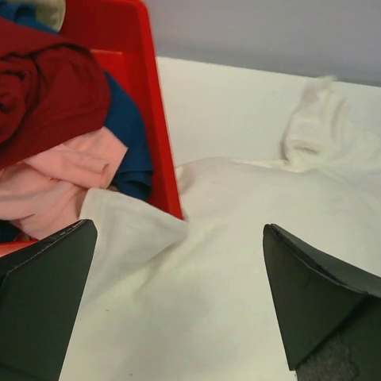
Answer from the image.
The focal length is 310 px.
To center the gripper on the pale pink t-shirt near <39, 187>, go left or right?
Left
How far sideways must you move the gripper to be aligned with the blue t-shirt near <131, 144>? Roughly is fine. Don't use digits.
Two inches to the left
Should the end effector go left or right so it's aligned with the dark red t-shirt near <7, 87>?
Left
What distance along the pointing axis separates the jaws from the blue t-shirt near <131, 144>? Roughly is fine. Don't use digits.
Six inches
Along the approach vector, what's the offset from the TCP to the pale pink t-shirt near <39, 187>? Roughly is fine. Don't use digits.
Three inches
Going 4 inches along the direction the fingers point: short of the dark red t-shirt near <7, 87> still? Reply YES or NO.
YES
